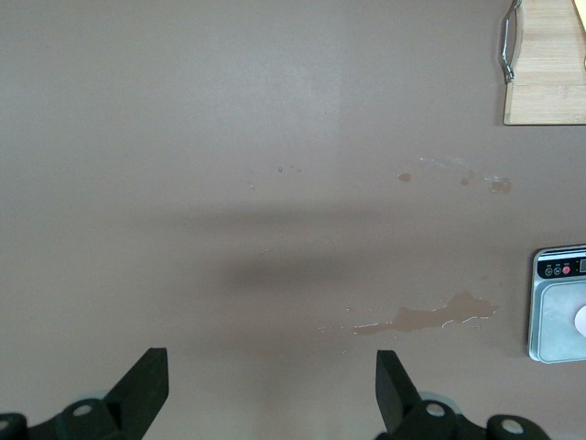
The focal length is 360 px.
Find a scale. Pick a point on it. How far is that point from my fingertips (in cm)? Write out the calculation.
Where the fingertips would meet: at (273, 358), depth ≈ 16.4 cm
Scale: at (558, 292), depth ≈ 56.8 cm
Ahead = object depth - fingertip depth = 56.8 - 16.4 = 40.4 cm
Right of the fingertips ≈ 43.6 cm
Down from the fingertips ≈ 4.9 cm
Straight-line distance = √(ahead² + right² + down²) = √(40.4² + 43.6² + 4.9²) = 59.6 cm
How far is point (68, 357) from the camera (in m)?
0.592
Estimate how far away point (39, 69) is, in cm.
49.1
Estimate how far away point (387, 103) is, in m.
0.521
